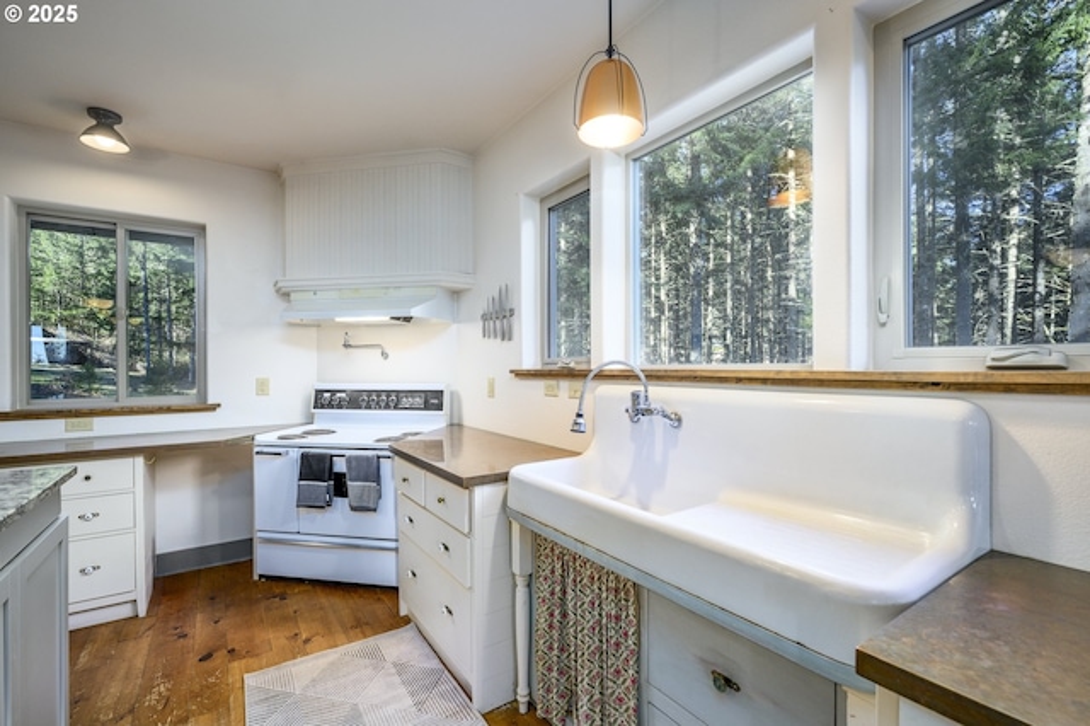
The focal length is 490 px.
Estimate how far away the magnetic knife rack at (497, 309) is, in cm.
265.4
